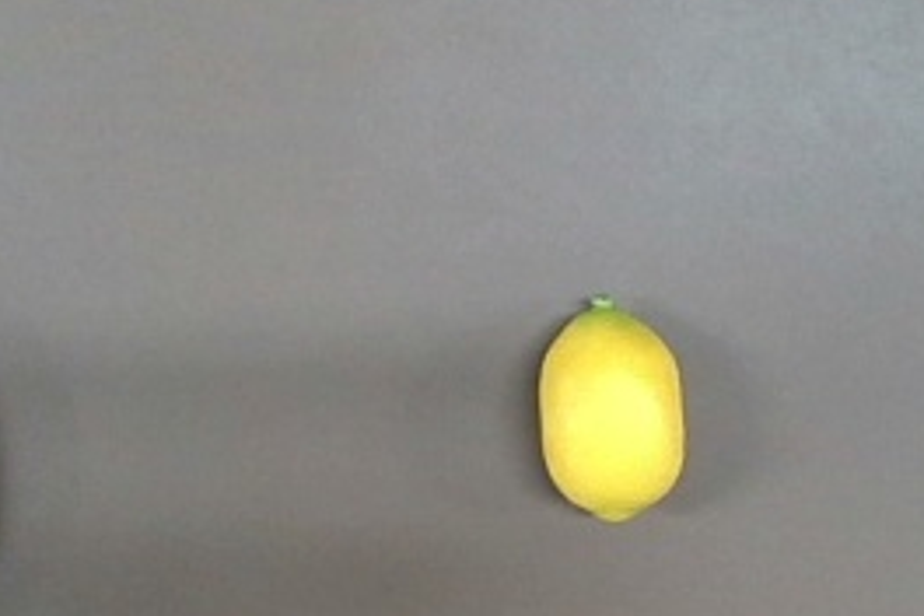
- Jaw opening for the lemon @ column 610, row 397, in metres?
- Somewhere near 0.057 metres.
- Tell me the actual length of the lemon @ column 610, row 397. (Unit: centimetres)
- I'd say 8.9 centimetres.
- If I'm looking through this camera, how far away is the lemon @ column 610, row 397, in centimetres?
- About 54.2 centimetres.
